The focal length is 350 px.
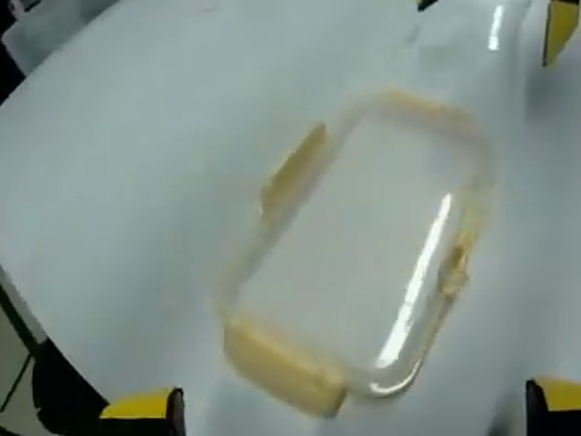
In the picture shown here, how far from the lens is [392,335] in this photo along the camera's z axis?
0.151 meters

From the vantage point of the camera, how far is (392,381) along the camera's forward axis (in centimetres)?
13.9

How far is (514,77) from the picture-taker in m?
0.236

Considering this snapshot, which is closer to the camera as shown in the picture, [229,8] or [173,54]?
[173,54]

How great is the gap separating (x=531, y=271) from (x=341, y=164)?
13.1 centimetres

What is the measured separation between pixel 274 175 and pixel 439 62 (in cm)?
18.2

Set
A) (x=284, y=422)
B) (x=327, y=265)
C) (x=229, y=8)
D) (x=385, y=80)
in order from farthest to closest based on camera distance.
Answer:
(x=229, y=8)
(x=385, y=80)
(x=327, y=265)
(x=284, y=422)

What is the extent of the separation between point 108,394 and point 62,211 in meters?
0.180

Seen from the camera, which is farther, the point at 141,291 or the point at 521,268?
the point at 141,291

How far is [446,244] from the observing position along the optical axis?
17.0 centimetres

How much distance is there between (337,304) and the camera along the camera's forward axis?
166mm

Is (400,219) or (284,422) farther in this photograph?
(400,219)

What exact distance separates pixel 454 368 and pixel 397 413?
0.112 feet

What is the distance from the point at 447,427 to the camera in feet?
0.397

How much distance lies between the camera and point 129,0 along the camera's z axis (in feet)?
2.478

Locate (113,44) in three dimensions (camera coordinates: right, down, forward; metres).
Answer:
(-0.337, -0.308, 0.513)

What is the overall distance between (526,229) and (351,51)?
0.225m

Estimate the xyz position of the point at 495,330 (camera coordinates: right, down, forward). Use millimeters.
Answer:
(97, 55, 139)

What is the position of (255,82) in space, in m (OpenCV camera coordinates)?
(-0.035, -0.121, 0.296)

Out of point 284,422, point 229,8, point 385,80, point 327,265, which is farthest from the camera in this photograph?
point 229,8

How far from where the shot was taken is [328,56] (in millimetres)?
298

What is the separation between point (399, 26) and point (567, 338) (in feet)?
1.070

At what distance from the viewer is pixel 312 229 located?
0.194 meters
